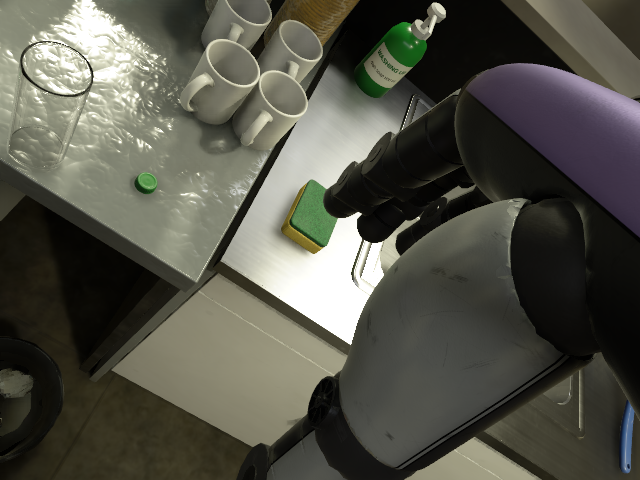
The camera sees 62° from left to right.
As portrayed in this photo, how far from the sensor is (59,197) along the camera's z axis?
609 mm

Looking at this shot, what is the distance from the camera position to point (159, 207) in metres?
0.674

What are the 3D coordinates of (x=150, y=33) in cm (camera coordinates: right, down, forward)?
(-25.2, -30.7, 78.5)

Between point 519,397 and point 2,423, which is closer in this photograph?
point 519,397

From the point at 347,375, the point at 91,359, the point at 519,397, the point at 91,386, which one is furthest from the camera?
the point at 91,386

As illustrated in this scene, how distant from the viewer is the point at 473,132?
0.580 feet

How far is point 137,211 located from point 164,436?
3.125 ft

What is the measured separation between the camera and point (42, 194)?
615 mm

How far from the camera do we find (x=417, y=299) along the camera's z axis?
13.5cm

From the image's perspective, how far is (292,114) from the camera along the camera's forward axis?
794 mm

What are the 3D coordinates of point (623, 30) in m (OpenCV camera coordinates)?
(1.237, -0.854, 2.155)

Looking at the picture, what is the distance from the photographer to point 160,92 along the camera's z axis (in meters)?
0.750

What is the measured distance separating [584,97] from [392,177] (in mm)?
130

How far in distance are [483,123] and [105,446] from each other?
1.402 m

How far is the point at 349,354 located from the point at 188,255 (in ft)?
1.755

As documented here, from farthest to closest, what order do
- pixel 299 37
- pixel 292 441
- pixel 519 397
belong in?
pixel 299 37 → pixel 292 441 → pixel 519 397

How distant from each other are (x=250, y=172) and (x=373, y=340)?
0.657 meters

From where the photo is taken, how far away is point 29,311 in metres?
1.350

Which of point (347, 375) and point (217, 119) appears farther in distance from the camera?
point (217, 119)

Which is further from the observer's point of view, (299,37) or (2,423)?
(2,423)

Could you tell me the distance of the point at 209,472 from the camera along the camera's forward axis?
1429 millimetres

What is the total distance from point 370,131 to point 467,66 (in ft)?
0.964

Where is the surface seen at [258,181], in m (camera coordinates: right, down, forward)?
(-0.097, -0.092, 0.830)
